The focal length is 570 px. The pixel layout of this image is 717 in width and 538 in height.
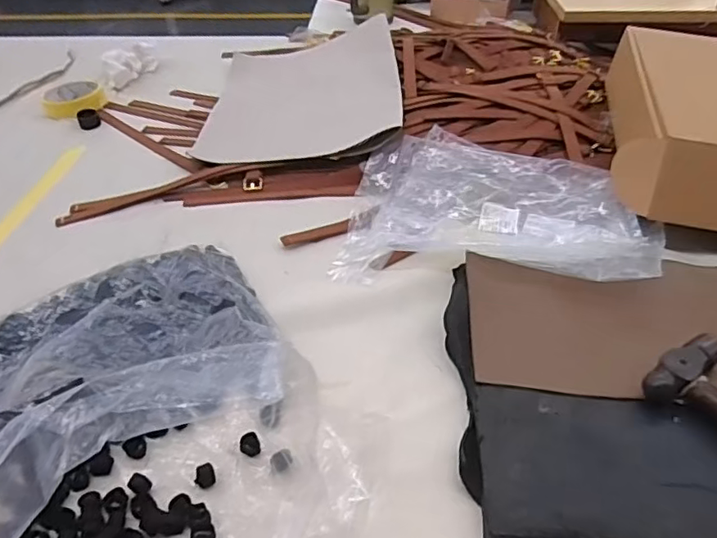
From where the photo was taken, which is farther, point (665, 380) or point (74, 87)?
point (74, 87)

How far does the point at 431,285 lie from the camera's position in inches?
21.74

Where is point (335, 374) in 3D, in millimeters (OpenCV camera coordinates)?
(-18, 83, 453)

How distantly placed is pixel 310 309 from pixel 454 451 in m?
0.18

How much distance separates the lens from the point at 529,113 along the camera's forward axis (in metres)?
0.75

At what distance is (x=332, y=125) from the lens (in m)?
0.84

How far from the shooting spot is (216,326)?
40.8 cm

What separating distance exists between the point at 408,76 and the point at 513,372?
1.561ft

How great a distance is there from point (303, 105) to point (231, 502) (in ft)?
1.99

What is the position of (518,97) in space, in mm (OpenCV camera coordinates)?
(216, -231, 771)

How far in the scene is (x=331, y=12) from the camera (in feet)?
4.24

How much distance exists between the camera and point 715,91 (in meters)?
0.72

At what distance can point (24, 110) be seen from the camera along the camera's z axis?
842 millimetres

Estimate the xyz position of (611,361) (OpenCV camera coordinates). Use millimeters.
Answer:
(240, 88, 546)

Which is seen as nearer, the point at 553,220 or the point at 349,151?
the point at 553,220

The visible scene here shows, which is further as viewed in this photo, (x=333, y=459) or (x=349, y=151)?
(x=349, y=151)

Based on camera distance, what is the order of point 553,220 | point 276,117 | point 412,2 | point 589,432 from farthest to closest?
1. point 412,2
2. point 276,117
3. point 553,220
4. point 589,432

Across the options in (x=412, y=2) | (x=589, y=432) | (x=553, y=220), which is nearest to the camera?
(x=589, y=432)

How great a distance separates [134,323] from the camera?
42.8cm

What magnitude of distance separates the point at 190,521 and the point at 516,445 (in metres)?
0.23

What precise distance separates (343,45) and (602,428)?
72.2cm

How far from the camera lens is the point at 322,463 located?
0.37m

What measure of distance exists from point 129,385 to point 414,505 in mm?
203
